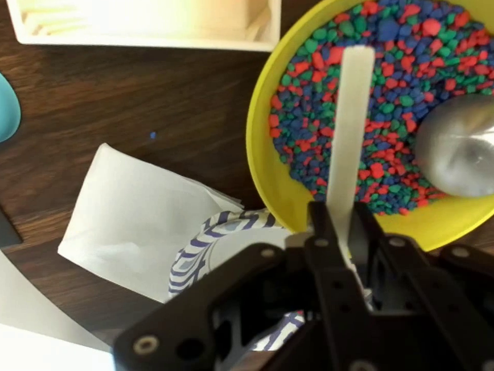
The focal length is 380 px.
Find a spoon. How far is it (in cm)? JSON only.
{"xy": [350, 128], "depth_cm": 14.4}
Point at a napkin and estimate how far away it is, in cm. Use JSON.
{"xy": [141, 222], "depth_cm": 30.5}
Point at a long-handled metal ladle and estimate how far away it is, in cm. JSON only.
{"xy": [473, 145], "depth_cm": 22.2}
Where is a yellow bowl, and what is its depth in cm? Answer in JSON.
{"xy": [450, 225], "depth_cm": 25.7}
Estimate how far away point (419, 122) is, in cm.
25.3
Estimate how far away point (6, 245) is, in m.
0.32
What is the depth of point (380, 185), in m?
0.27
